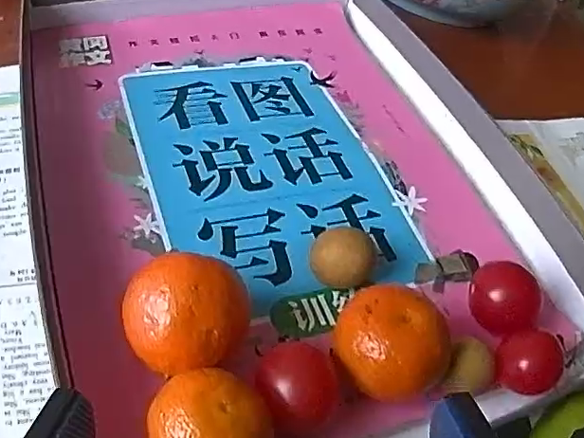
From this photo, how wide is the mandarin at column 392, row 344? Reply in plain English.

Around 3.8 centimetres across.

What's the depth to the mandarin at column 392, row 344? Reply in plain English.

That's 19.0 centimetres.

